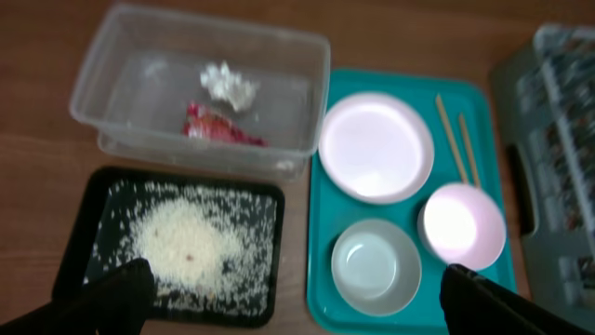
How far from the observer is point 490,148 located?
1.644ft

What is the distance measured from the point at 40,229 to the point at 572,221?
728 mm

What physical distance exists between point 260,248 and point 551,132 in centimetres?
46.1

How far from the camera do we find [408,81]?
20.93 inches

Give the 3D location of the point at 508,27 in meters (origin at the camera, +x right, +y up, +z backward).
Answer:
(0.429, 0.289, -0.612)

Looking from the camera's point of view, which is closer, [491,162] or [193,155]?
[193,155]

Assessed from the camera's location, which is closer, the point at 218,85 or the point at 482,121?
the point at 218,85

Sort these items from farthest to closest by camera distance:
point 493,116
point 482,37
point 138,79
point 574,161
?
point 482,37 > point 493,116 > point 138,79 > point 574,161

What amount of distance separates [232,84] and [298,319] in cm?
34.9

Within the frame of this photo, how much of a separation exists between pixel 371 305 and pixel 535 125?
1.232 ft

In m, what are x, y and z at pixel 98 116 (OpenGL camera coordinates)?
(-0.290, 0.075, -0.433)

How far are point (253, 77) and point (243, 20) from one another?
13.0 centimetres

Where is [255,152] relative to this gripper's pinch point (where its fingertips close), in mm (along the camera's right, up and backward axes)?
(-55, 55, -292)

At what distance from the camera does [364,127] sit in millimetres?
501

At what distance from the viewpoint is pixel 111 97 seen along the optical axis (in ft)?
1.518

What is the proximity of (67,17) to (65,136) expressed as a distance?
0.235 m

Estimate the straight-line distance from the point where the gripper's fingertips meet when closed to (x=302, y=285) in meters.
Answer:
0.352

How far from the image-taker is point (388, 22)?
589mm

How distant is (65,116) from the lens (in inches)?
18.45

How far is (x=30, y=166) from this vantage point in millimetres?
439

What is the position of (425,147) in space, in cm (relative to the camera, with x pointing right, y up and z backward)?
(20.5, 3.4, -48.9)

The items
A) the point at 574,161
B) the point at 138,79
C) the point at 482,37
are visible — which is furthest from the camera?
the point at 482,37

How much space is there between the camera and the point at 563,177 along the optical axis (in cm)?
42.2

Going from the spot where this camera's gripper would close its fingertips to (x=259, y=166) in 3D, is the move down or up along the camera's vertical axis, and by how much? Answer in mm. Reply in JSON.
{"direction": "up", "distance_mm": 38}

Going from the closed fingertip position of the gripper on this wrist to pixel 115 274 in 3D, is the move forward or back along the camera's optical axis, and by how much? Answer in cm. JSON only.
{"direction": "back", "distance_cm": 1.8}

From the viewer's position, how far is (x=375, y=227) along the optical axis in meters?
0.428
